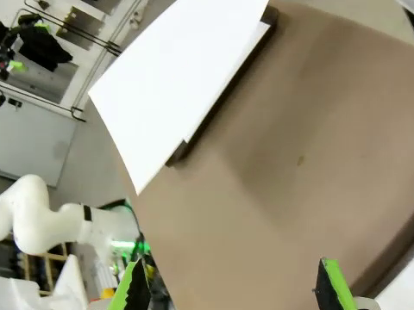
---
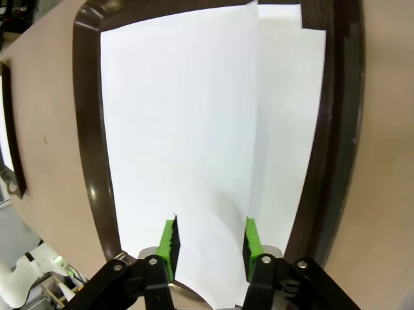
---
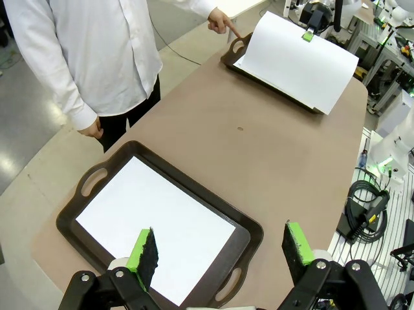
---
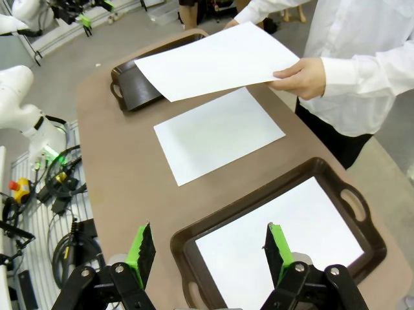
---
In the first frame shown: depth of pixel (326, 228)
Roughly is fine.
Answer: 38 cm
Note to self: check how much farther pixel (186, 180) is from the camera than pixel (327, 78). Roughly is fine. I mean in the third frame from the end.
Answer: 9 cm
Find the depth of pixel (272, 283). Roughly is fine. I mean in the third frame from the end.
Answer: 8 cm
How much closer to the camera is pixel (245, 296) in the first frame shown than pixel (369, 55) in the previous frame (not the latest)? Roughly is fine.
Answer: 160 cm
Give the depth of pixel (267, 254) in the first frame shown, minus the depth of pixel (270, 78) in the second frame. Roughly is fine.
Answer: 28 cm
